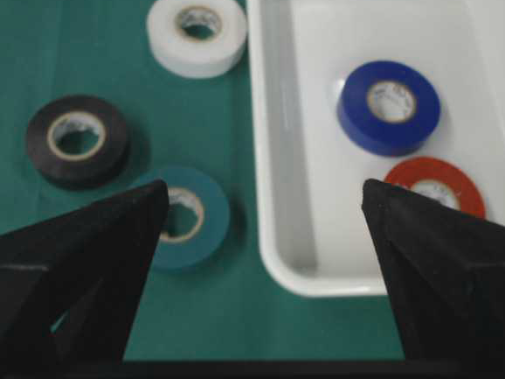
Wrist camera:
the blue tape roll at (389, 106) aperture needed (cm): 7.1
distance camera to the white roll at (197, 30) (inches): 17.8
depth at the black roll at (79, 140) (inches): 15.6
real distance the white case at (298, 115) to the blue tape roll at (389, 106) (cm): 6.9
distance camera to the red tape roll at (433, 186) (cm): 39.1
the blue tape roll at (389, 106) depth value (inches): 16.8
